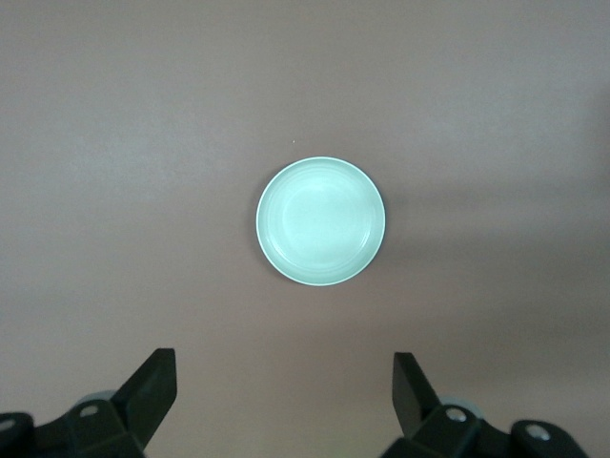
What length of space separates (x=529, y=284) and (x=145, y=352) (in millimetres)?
607

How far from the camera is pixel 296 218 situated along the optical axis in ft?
1.765

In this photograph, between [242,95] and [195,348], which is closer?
[242,95]

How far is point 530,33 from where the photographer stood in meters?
0.497

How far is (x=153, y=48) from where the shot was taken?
49.9 cm

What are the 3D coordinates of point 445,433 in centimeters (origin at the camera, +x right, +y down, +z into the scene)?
(3.3, 4.8, 8.9)

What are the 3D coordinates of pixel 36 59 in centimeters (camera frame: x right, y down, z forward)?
(-36.9, -23.7, 50.2)

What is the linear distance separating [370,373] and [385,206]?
26.1cm

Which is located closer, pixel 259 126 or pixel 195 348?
pixel 259 126

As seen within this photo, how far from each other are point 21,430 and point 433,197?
1.699 feet

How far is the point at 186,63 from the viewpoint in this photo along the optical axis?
1.645 feet

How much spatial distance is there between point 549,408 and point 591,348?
4.61 inches

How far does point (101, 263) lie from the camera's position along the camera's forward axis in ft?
1.797

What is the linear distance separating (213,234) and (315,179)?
170 mm

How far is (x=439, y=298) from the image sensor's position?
55.7 centimetres

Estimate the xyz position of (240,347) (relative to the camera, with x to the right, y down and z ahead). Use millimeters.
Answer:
(-103, 175, 569)

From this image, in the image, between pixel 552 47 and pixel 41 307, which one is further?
pixel 41 307

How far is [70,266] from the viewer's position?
1.800ft

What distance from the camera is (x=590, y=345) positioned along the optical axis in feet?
1.876

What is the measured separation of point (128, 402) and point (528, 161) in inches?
22.64

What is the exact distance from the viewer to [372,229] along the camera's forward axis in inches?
20.93
